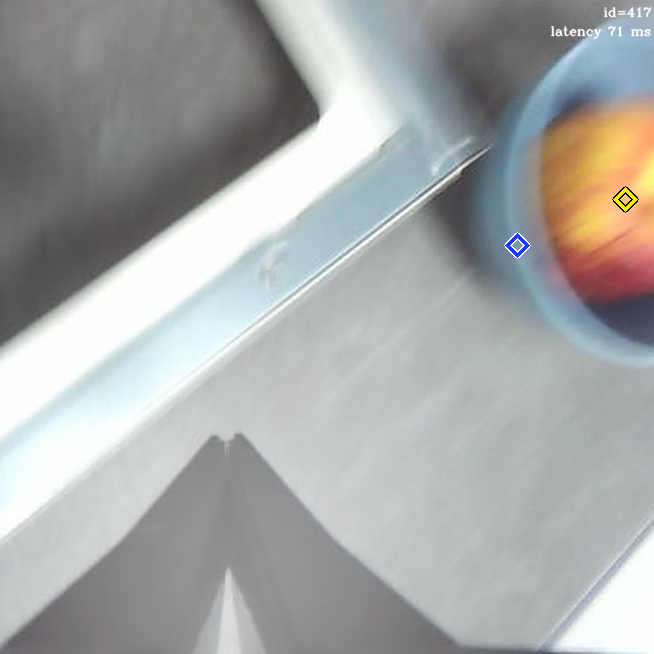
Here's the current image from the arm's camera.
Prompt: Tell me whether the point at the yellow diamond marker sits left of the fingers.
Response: nope

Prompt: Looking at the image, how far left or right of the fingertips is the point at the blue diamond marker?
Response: right 0.101 m

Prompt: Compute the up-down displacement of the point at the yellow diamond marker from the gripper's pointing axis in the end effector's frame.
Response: up 0.014 m

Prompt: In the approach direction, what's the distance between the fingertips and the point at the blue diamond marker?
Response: 0.131 m

